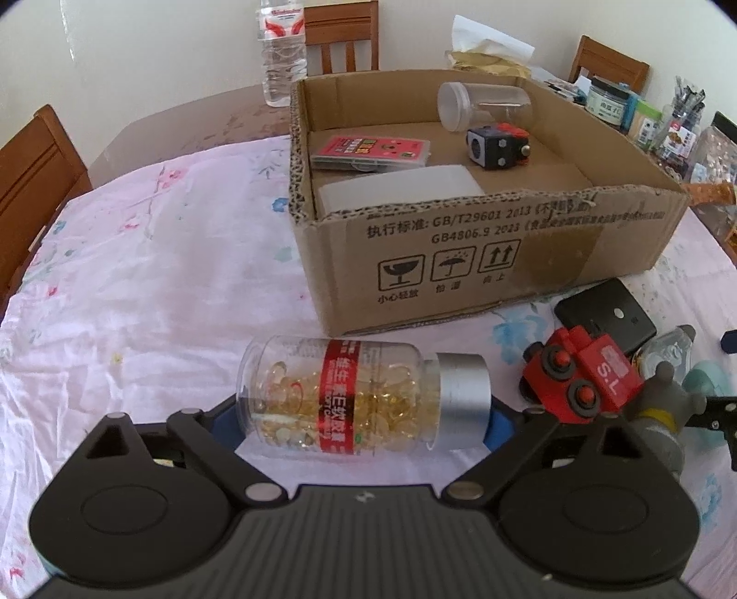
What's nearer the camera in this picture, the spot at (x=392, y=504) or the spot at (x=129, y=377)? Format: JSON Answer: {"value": "spot at (x=392, y=504)"}
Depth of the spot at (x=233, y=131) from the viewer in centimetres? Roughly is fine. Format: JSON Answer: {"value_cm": 36}
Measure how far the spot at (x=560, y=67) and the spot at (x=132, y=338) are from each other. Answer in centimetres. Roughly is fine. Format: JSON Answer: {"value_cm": 176}
